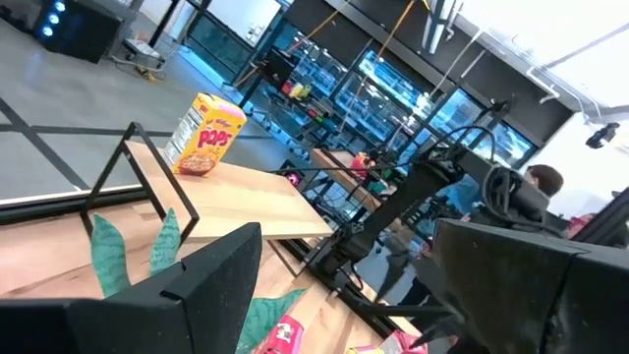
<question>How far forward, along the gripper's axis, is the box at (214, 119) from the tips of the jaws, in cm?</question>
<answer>36.0 cm.</answer>
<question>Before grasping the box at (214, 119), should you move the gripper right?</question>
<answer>No.</answer>
